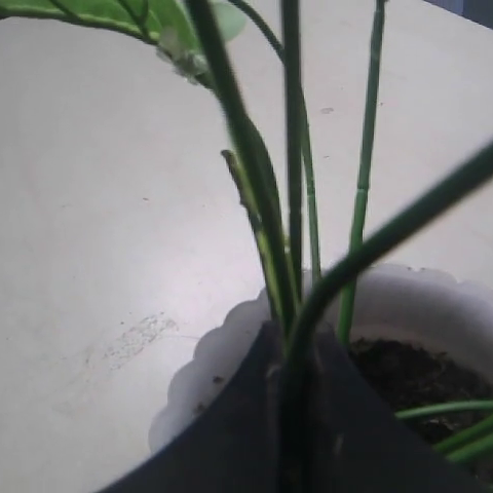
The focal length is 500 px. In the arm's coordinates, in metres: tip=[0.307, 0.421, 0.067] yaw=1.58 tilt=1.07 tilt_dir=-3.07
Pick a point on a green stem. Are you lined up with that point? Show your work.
Green stem: at (373, 87)
Spot straight below the gripper: (317, 466)
Gap right in the image ≈ 0.043 m
Gap up in the image ≈ 0.246 m
Image right, in the arm's axes = (cos(yaw), sin(yaw)) = (cos(1.58), sin(1.58)) = (-0.009, 1.000)
Image up, in the arm's axes = (-sin(yaw), cos(yaw)) = (-1.000, -0.009)
Move = gap right * image right + gap up * image up = 0.043 * (-0.009, 1.000) + 0.246 * (-1.000, -0.009) = (-0.246, 0.041) m
Goal = tip + move = (0.307, 0.421) + (-0.246, 0.041) = (0.061, 0.462) m
Length of the move = sqrt((-0.246)^2 + 0.041^2) = 0.249 m
Lined up (within 0.02 m)? 0.249 >= 0.02, so no
